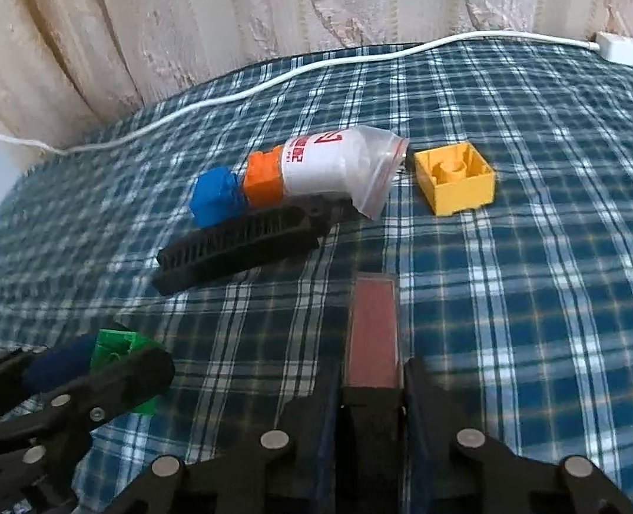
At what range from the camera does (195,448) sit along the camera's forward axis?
0.418 ft

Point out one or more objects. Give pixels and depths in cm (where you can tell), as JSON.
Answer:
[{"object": "clear case", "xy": [373, 335]}, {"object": "blue checked cloth", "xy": [613, 259], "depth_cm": 12.4}]

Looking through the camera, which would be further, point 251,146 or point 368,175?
point 251,146

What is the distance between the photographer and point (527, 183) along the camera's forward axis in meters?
0.170

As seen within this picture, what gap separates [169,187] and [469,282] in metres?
0.234

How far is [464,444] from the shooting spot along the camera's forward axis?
69mm

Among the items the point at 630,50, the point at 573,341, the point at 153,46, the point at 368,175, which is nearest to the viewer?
the point at 573,341

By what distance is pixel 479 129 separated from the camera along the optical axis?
21.4cm

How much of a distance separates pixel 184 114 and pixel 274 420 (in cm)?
37.6

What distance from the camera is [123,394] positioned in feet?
0.344

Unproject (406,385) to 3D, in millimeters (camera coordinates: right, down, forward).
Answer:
(26, 39, 102)

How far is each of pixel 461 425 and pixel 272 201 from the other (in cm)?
16.0

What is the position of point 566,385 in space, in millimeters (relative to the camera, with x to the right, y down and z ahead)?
(88, 46, 101)

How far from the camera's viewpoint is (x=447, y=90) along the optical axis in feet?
0.864

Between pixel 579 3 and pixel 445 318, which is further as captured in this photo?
pixel 579 3

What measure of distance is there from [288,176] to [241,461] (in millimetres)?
143

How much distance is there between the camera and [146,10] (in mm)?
341

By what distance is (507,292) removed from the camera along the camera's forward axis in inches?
5.24
